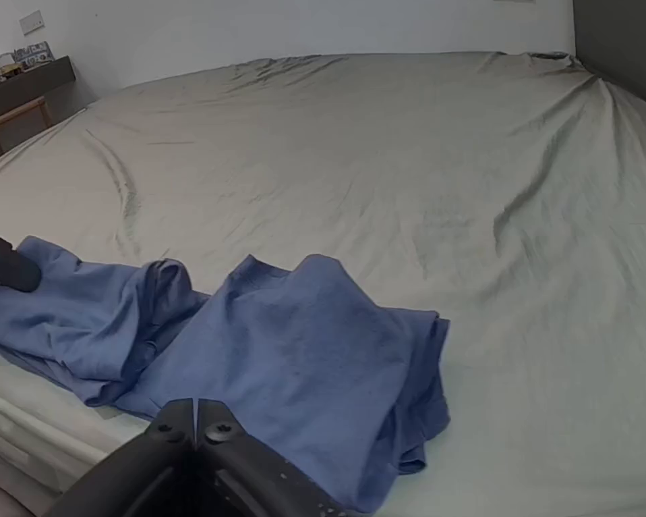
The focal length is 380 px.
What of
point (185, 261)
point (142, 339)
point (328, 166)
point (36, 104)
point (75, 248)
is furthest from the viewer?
point (36, 104)

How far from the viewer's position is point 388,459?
211mm

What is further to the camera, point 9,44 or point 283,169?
point 9,44

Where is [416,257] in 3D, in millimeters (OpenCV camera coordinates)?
(96, 0, 389)

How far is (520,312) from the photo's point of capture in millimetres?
322

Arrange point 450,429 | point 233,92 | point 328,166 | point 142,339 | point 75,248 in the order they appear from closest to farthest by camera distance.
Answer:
point 450,429
point 142,339
point 75,248
point 328,166
point 233,92

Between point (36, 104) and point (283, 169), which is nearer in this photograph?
point (283, 169)

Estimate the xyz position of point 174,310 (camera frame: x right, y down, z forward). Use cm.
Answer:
(-12.2, 4.4, 30.0)

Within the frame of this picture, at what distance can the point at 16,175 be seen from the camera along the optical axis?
0.737 meters

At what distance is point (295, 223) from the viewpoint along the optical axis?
0.450 metres

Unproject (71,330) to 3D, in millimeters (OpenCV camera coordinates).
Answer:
(-206, 65, 269)

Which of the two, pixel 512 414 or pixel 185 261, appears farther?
pixel 185 261

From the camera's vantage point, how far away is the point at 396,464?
0.686ft

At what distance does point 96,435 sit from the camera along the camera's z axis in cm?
23.5

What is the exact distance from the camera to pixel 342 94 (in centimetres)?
88.6

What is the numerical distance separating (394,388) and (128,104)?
1331mm

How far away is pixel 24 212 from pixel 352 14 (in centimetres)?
129.4

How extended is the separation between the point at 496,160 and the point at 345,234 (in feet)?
0.965

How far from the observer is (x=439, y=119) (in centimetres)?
69.5

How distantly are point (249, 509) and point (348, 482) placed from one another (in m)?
0.152

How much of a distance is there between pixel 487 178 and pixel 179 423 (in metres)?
0.518

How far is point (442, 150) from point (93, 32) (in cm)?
170.2

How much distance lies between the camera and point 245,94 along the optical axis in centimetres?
99.1
